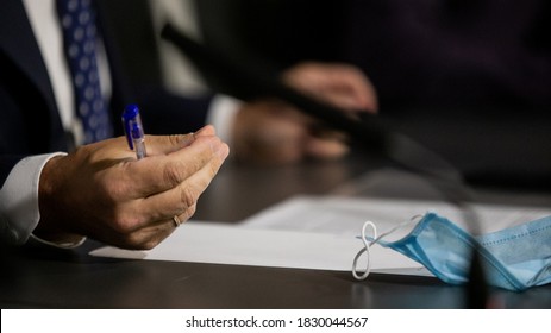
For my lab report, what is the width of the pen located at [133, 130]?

0.012 metres or so.

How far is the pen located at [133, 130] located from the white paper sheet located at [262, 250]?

Roughly 0.179 metres.

